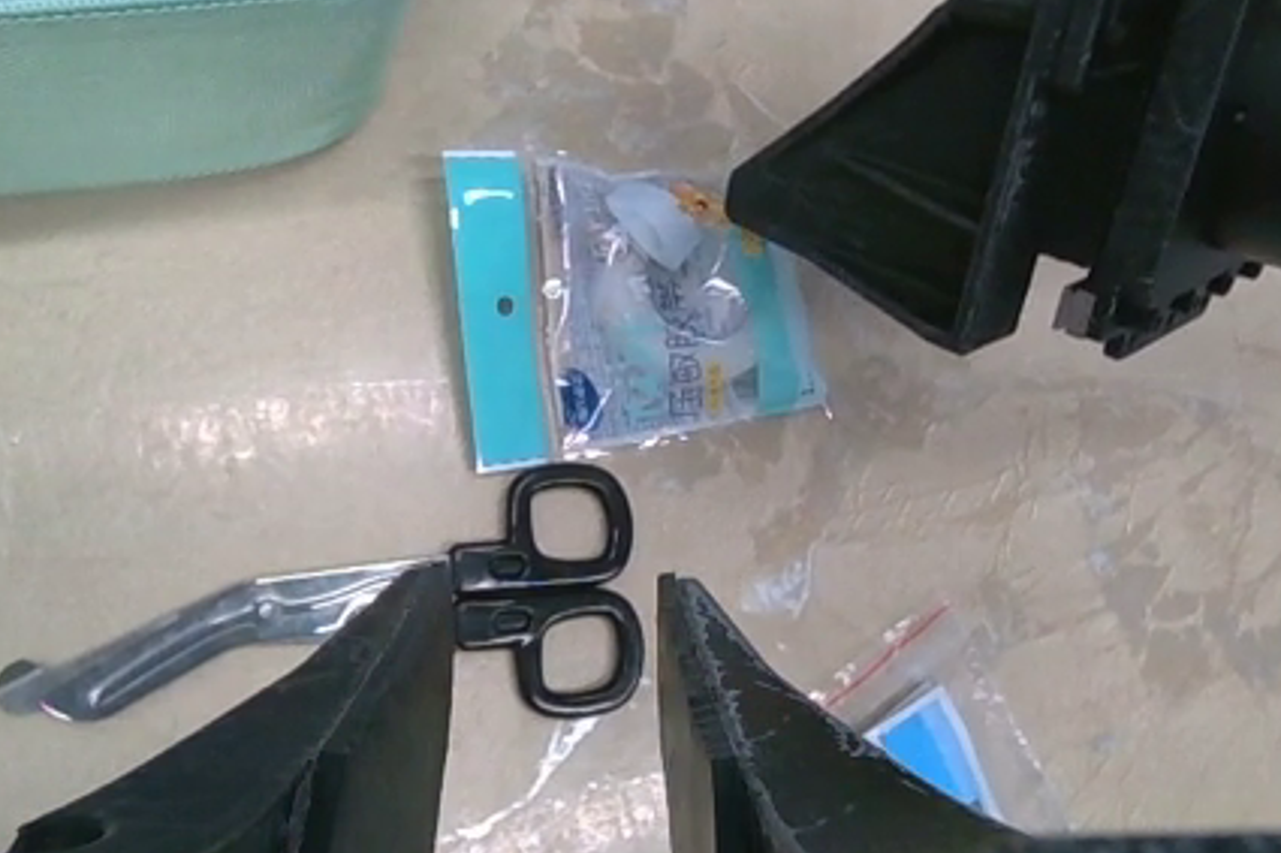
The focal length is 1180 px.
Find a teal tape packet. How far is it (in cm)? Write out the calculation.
Location: (628, 321)
Edge pixels: (612, 177), (653, 442)
Apparent span = sqrt((653 - 612)^2 + (442 - 177)^2) = 268 px
Real span ≈ 7.3 cm
Distance from the camera = focal length * real span / apparent span = 1180 * 7.3 / 268 = 32.1 cm
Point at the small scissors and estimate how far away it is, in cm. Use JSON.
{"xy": [519, 592], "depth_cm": 28.5}
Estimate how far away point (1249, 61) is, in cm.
19.4
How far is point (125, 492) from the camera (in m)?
0.260
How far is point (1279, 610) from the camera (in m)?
0.380
